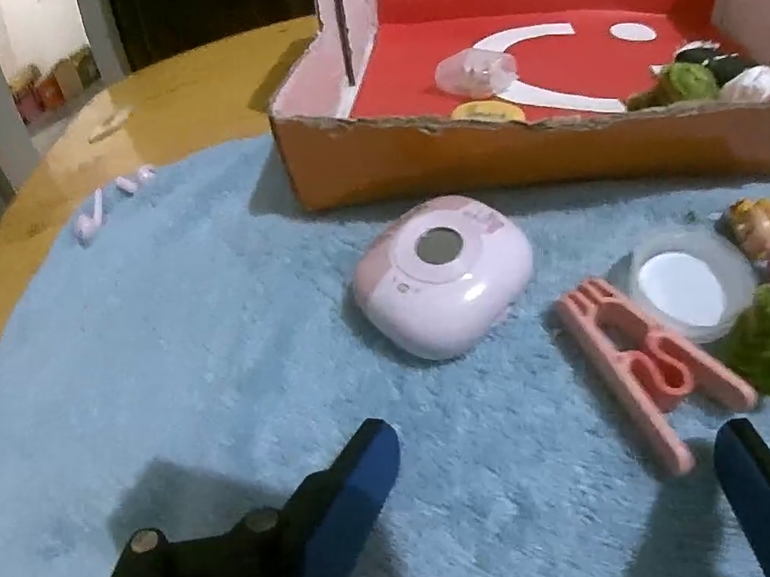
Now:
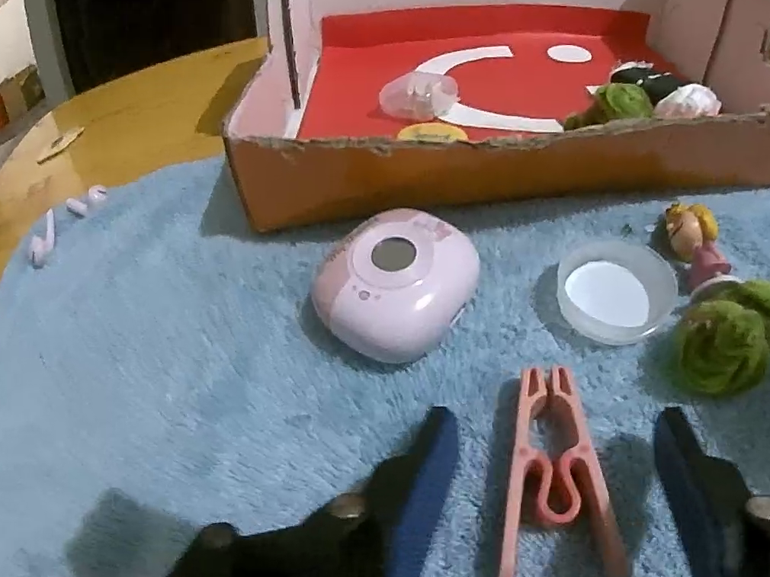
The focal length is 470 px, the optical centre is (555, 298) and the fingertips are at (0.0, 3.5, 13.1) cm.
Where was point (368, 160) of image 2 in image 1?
[418, 139]
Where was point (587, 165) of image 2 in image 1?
[648, 148]
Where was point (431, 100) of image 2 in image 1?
[490, 78]
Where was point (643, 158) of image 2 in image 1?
[707, 142]
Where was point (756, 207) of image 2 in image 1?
out of view
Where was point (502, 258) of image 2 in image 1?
[559, 242]
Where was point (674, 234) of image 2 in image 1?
[746, 235]
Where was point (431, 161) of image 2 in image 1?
[484, 142]
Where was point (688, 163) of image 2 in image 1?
[755, 149]
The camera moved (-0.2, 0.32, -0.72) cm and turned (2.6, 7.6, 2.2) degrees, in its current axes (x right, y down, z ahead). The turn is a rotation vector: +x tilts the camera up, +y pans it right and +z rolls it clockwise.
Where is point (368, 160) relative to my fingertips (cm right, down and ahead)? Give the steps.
Same point in image 1: (418, 139)
Lens distortion: too large to triangulate
Depth by eye ≈ 13.8 cm
Right of the camera ≈ -6.0 cm
Down from the camera ≈ -4.5 cm
Offset = (right, down, depth) - fingertips = (-6.0, -4.5, 13.8) - (0.0, 3.5, 13.1) = (-6.0, -8.0, 0.7) cm
Between the fingers? no
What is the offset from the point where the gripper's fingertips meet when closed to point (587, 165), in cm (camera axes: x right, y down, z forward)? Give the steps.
Same point in image 1: (648, 148)
Lens distortion: small
Without the rotation = (648, 148) rotated by (-2.6, -7.6, -2.2) degrees = (579, 171)
Shift in x = 579 - 587 = -8 px, too small to triangulate
Depth by eye ≈ 17.1 cm
Right of the camera ≈ 1.2 cm
Down from the camera ≈ -5.0 cm
Offset = (right, down, depth) - fingertips = (1.2, -5.0, 17.1) - (0.0, 3.5, 13.1) = (1.2, -8.5, 4.0) cm
Between the fingers? no
